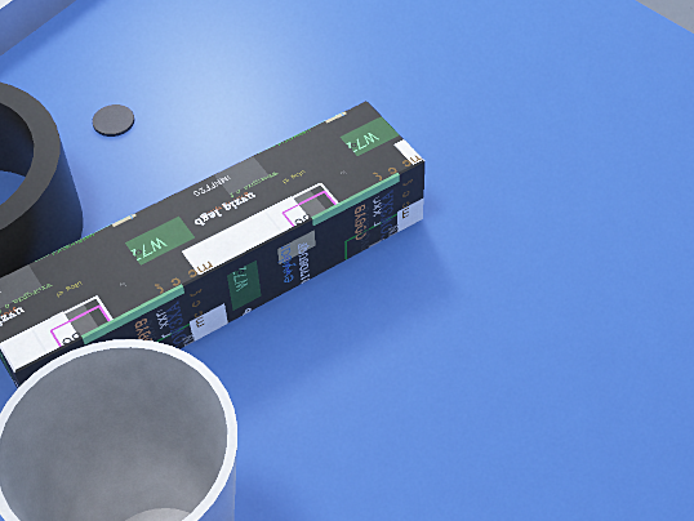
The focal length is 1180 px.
Q1. For the log: distance between the point at [483, 0] and the box at [212, 246], in mm? Roughly is fine. Return JSON.
A1. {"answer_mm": 231}

Q2. Of the point at [106, 310] and the coin at [112, 120], is the latter farther from the camera? Return JSON.
A2. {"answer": true}

Q3. The coin at [112, 120] from the point at [106, 310], distance, in mm? Roughly is fine. Return JSON.
A3. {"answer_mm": 143}

Q4. What's the distance from my viewpoint to the point at [258, 145], in mm? Roughly is fine. Return JSON.
A4. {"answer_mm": 553}

Q5. Tell me the distance from the camera to the box at [212, 246]. (in mm) Roughly is fine. Return JSON.
A5. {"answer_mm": 467}

Q6. Distance of the point at [483, 0] from the lens, in mm? Roughly is fine. Return JSON.
A6. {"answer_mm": 612}

Q7. how far is it the point at [32, 359] to the point at [568, 252]
(in mm) Roughly is fine. Return JSON.
A7. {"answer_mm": 227}

